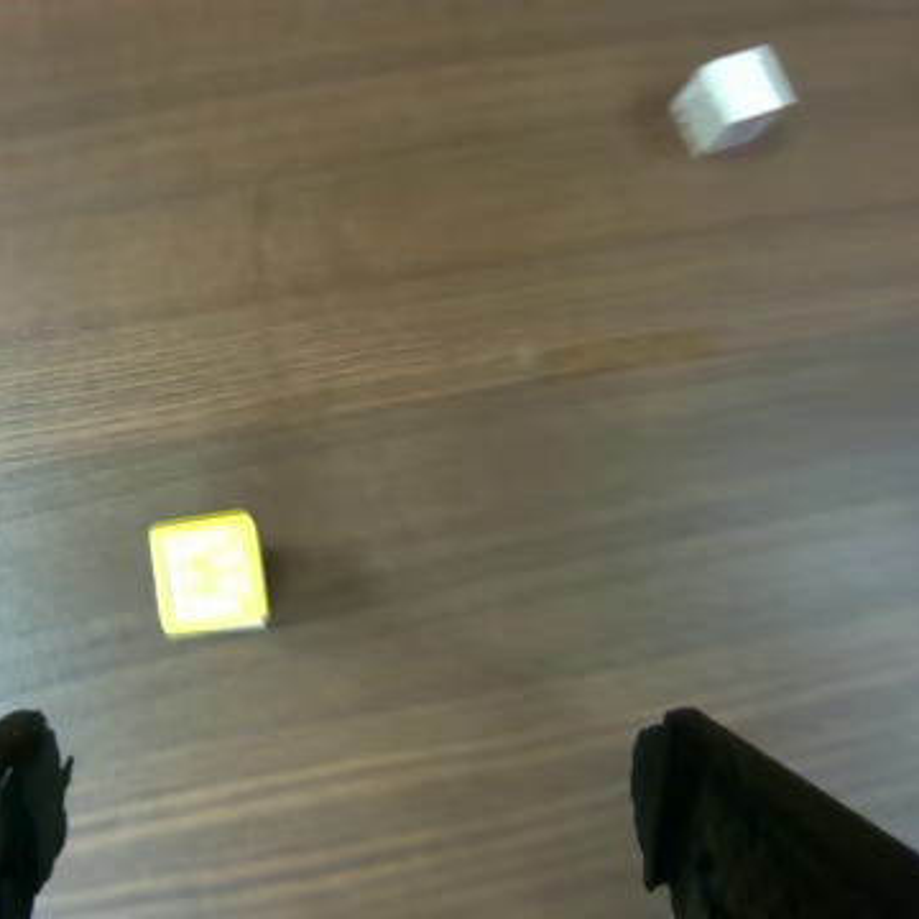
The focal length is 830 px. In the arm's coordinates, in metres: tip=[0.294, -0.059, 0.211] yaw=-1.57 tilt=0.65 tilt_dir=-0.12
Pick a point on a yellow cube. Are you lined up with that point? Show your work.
Yellow cube: at (202, 547)
Spot straight below the gripper: (305, 659)
Gap right in the image ≈ -0.032 m
Gap up in the image ≈ 0.035 m
Image right, in the arm's axes = (cos(yaw), sin(yaw)) = (cos(-1.57), sin(-1.57)) = (0.001, -1.000)
Image up, in the arm's axes = (-sin(yaw), cos(yaw)) = (1.000, 0.001)
Move = gap right × image right + gap up × image up = -0.032 × (0.001, -1.000) + 0.035 × (1.000, 0.001) = (0.035, 0.032) m
New position = tip + move = (0.294, -0.059) + (0.035, 0.032) = (0.329, -0.027) m
Length of the move = √(0.035² + 0.032²) = 0.047 m
Lined up (within 0.02 m)? 0.047 ≥ 0.02, so no
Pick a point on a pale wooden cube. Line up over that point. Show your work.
Pale wooden cube: at (736, 93)
Spot straight below the gripper: (305, 659)
Gap right in the image ≈ 0.182 m
Gap up in the image ≈ 0.241 m
Image right, in the arm's axes = (cos(yaw), sin(yaw)) = (cos(-1.57), sin(-1.57)) = (0.001, -1.000)
Image up, in the arm's axes = (-sin(yaw), cos(yaw)) = (1.000, 0.001)
Move = gap right × image right + gap up × image up = 0.182 × (0.001, -1.000) + 0.241 × (1.000, 0.001) = (0.241, -0.182) m
New position = tip + move = (0.294, -0.059) + (0.241, -0.182) = (0.535, -0.241) m
Length of the move = √(0.241² + (-0.182)²) = 0.302 m
Lined up before the move (within 0.02 m)? 0.302 ≥ 0.02, so no
